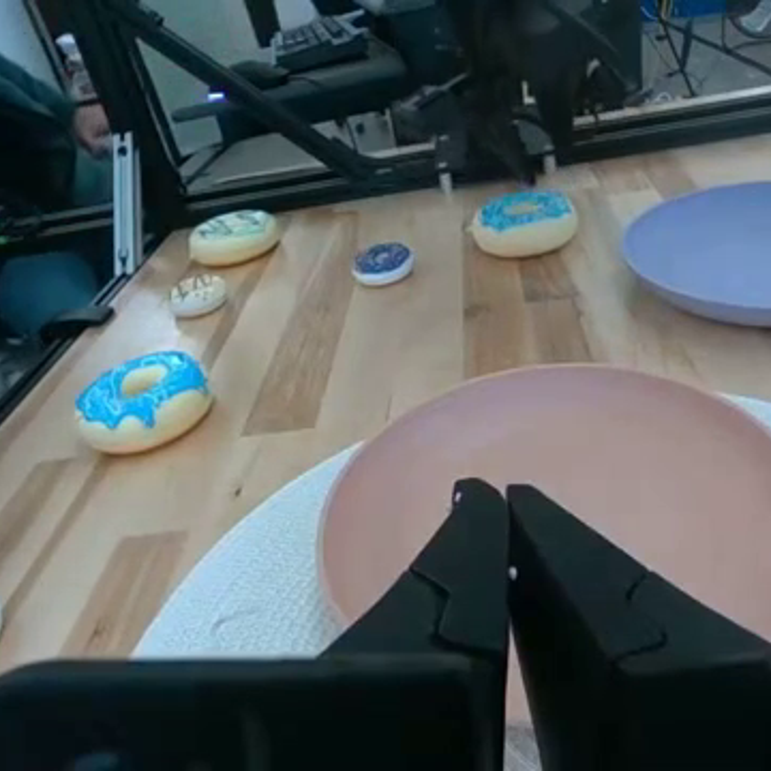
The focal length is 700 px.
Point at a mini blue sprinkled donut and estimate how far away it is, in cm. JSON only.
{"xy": [142, 405], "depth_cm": 40.3}
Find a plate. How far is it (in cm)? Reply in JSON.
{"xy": [761, 253], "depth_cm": 47.4}
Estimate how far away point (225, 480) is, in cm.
37.4
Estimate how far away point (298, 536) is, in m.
0.326
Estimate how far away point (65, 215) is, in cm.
76.3
